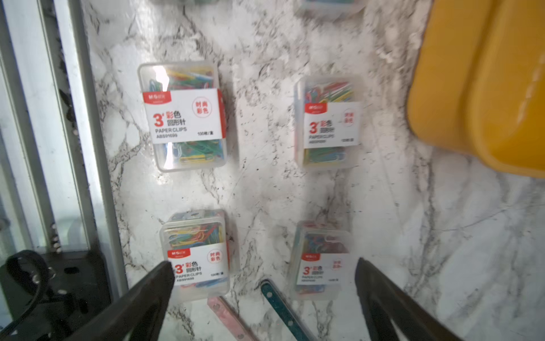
Q: What's the camera's distance to the surface at (144, 289)?
A: About 76 mm.
Q: What's the camera's distance to the surface at (364, 188)?
A: About 201 mm.
Q: What's the camera's distance to the surface at (365, 207)?
A: About 207 mm.
Q: What's the camera's distance to the surface at (158, 209)?
A: About 172 mm.
Q: What's the camera's distance to the surface at (56, 25)?
A: About 133 mm.
